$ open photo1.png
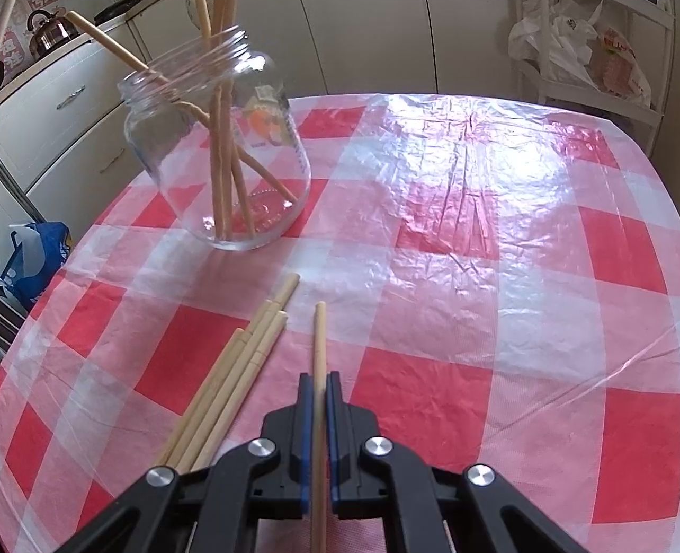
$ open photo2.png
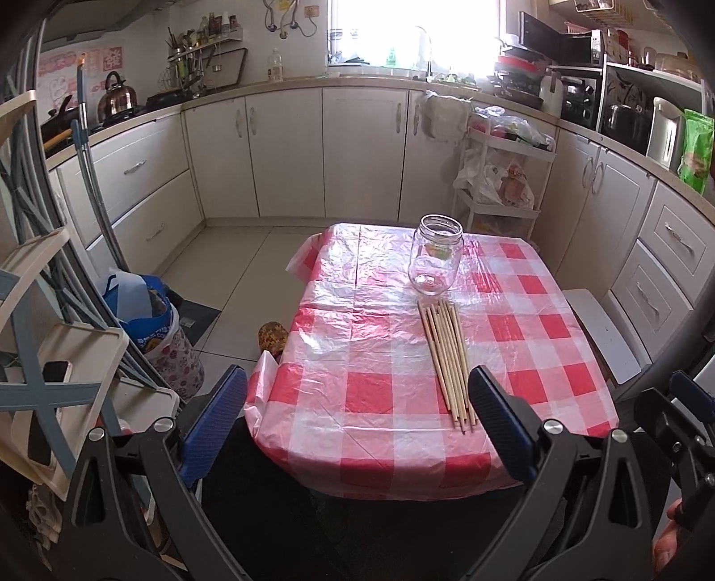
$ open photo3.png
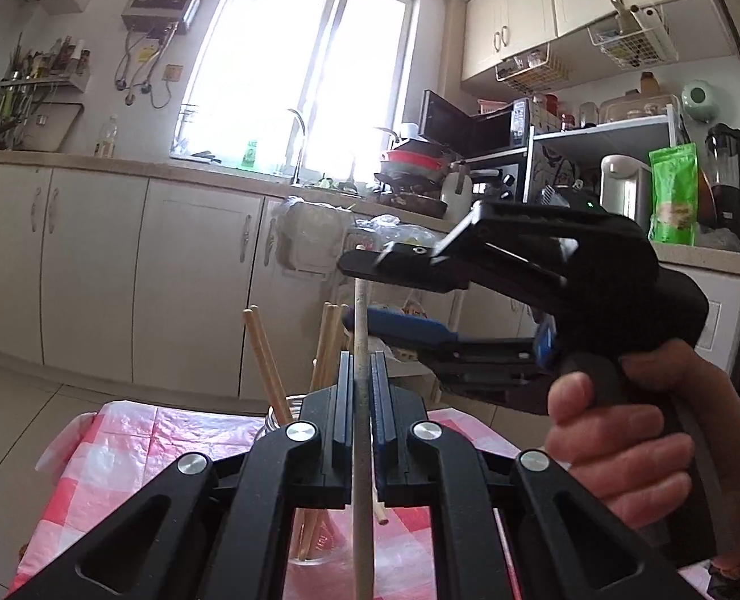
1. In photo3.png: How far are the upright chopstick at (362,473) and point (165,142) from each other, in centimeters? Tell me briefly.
Around 164.5 cm, point to point.
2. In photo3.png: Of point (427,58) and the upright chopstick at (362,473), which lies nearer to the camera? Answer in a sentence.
That's the upright chopstick at (362,473).
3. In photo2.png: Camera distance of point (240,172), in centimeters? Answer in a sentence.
That's 123.8 cm.
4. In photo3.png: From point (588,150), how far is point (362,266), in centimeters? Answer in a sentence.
My estimate is 136.4 cm.
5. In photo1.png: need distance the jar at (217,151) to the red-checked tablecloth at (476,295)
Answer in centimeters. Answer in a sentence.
I'd say 13.5 cm.
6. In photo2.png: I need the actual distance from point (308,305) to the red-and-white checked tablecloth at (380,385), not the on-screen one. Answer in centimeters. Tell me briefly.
Roughly 17.3 cm.
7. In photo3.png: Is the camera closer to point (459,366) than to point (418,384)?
Yes.
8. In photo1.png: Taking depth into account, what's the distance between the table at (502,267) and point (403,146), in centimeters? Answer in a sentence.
I get 12.5 cm.
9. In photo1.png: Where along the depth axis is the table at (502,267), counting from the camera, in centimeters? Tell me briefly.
Estimated at 14.6 cm.
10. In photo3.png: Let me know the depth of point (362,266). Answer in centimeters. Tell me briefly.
About 16.7 cm from the camera.
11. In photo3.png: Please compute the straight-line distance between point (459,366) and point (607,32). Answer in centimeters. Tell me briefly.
Estimated: 144.3 cm.
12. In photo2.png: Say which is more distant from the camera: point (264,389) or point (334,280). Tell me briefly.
point (334,280)
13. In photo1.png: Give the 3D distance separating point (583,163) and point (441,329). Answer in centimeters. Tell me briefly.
Looks like 18.3 cm.
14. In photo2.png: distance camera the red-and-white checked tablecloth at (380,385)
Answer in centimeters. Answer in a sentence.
It's roughly 32.3 cm from the lens.
